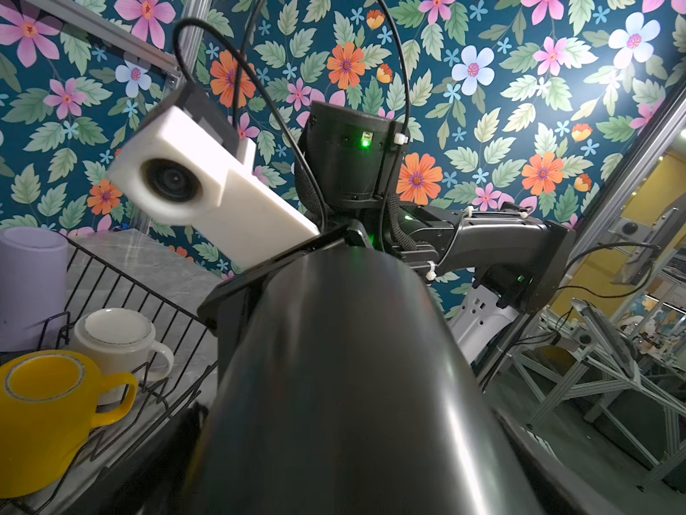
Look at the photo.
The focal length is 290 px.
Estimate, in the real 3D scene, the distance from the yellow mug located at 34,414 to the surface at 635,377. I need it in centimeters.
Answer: about 100cm
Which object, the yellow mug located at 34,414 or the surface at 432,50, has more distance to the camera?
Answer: the surface at 432,50
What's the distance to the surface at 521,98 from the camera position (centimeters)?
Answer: about 63cm
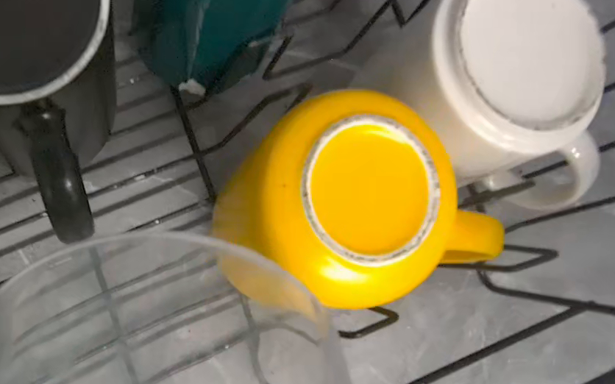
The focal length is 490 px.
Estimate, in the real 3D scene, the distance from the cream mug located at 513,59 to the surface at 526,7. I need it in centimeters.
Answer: about 2cm
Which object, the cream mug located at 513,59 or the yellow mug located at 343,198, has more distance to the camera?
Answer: the cream mug
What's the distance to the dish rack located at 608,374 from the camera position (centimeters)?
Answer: about 23cm
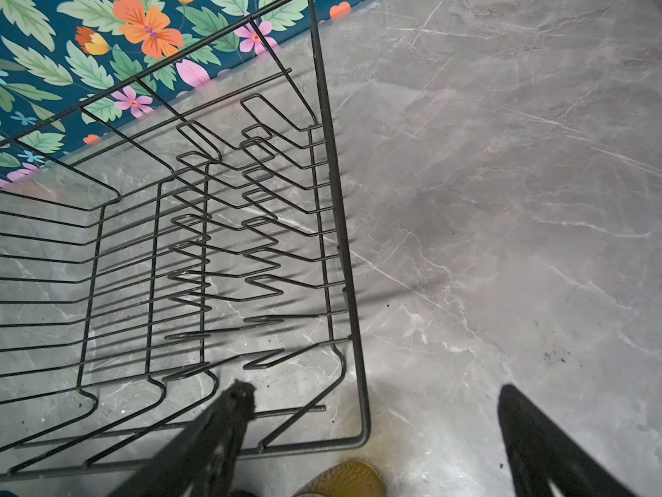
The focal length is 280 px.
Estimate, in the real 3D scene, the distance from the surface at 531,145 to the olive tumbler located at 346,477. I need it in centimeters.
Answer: about 31cm
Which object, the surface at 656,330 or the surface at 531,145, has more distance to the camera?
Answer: the surface at 531,145
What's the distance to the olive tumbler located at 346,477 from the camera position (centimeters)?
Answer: about 21cm
